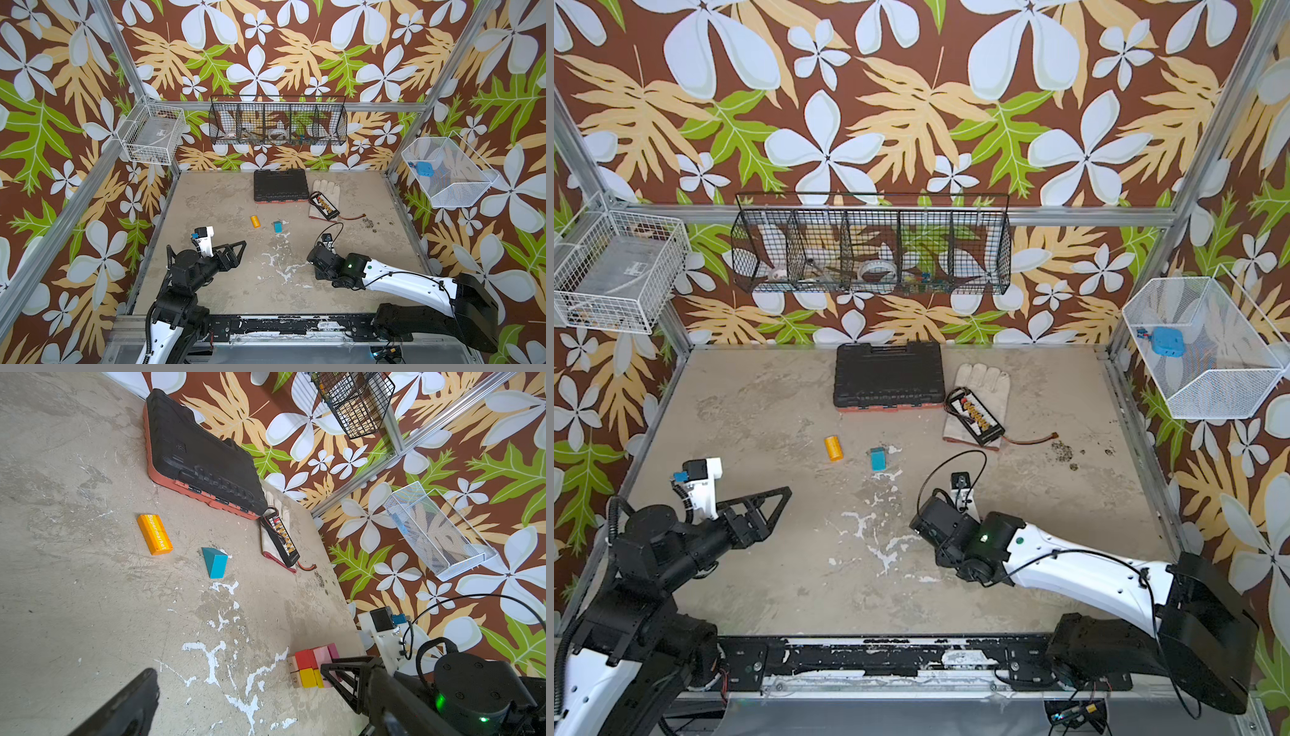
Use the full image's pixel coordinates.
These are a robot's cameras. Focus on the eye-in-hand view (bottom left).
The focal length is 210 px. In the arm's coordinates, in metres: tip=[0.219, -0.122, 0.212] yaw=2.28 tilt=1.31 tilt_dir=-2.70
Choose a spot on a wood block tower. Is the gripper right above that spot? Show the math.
Wood block tower: pixel (308, 666)
Where the gripper would land: (110, 728)
Offset right in the picture ≈ 0.279 m
Offset up in the picture ≈ 0.102 m
Picture right, in the arm's axes = (cos(yaw), sin(yaw)) = (cos(2.28), sin(2.28)) = (-0.651, 0.759)
Picture up, in the arm's axes = (-sin(yaw), cos(yaw)) = (-0.759, -0.651)
Move = offset right × picture right + offset up × picture up = 0.279 × (-0.651, 0.759) + 0.102 × (-0.759, -0.651) = (-0.259, 0.145) m
Target = tip + move = (0.219, -0.122) + (-0.259, 0.145) = (-0.040, 0.023) m
Distance to move = √((-0.259)² + 0.145²) = 0.297 m
Lined up (within 0.02 m)? 0.297 ≥ 0.02, so no
